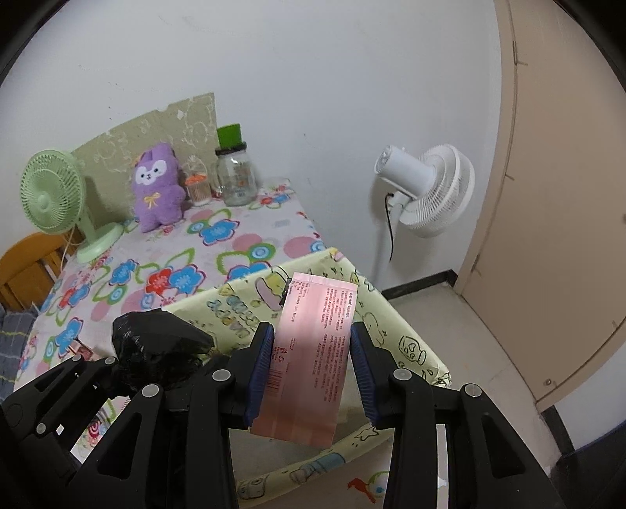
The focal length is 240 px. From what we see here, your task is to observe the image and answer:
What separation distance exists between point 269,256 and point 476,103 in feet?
3.08

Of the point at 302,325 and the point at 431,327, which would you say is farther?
the point at 431,327

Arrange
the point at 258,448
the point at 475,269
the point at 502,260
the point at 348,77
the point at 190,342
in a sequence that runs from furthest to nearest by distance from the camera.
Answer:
the point at 475,269, the point at 502,260, the point at 348,77, the point at 258,448, the point at 190,342

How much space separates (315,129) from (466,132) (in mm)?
596

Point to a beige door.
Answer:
(559, 195)

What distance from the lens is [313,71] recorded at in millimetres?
474

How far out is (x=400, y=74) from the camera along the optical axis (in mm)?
510

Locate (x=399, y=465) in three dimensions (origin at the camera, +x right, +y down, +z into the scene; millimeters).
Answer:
(21, 47, 40)

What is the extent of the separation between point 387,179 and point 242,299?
53.2cm

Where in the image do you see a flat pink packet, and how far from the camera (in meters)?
[313,352], 0.111 meters

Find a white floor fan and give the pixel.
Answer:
(426,188)

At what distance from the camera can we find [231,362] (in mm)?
85

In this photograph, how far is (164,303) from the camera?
30.7 cm

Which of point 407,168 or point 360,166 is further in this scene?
point 360,166

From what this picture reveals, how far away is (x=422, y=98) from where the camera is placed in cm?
56.9

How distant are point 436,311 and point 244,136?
117.2 cm

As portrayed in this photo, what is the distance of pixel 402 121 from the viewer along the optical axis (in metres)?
0.61

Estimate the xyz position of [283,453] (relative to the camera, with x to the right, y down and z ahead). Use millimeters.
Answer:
(-23, 154, 157)

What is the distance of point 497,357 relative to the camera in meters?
0.87

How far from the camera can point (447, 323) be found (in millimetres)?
1072
